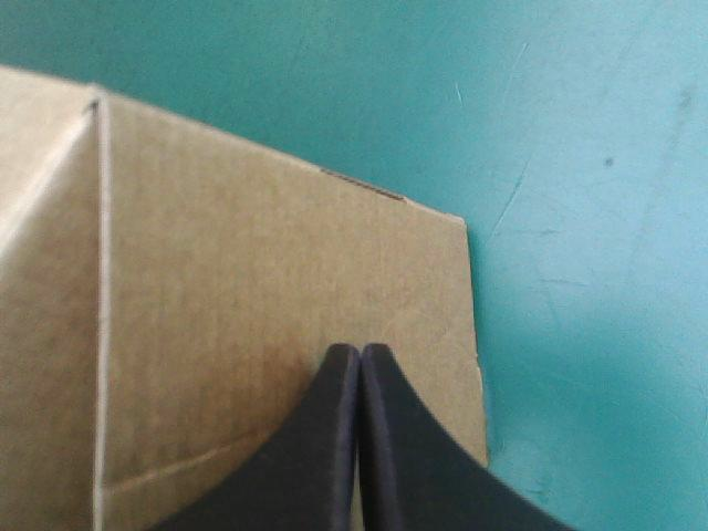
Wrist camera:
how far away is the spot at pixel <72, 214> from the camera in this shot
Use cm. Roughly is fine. 8 cm
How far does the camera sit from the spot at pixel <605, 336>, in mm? 224 mm
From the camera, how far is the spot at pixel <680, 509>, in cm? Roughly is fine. 21 cm
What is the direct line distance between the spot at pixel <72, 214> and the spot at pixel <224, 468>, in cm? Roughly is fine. 5 cm
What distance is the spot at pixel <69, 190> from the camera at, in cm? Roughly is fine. 8 cm
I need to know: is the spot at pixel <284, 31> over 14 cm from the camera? Yes
